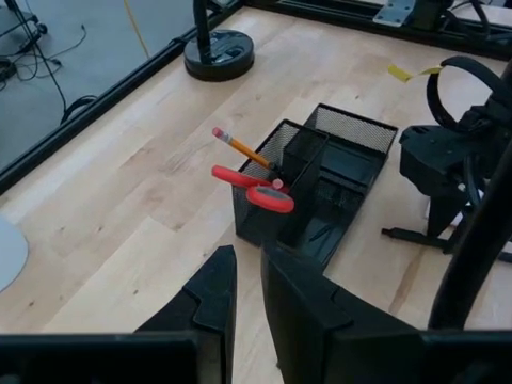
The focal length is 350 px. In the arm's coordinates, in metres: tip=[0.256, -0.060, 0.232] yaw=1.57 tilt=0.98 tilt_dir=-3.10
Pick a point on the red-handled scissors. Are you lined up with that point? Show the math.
Red-handled scissors: pixel (267, 192)
Where the gripper would land if lowered straight down: (240, 380)
Gap right in the picture ≈ 0.025 m
Gap up in the picture ≈ 0.109 m
Picture right, in the arm's axes = (cos(yaw), sin(yaw)) = (cos(1.57), sin(1.57)) = (0.001, 1.000)
Picture up, in the arm's axes = (-sin(yaw), cos(yaw)) = (-1.000, 0.001)
Move = gap right · picture right + gap up · picture up = 0.025 · (0.001, 1.000) + 0.109 · (-1.000, 0.001) = (-0.109, 0.025) m
New position = tip + move = (0.256, -0.060) + (-0.109, 0.025) = (0.147, -0.035) m
Distance to move = √((-0.109)² + 0.025²) = 0.112 m
Lined up (within 0.02 m)? 0.112 ≥ 0.02, so no
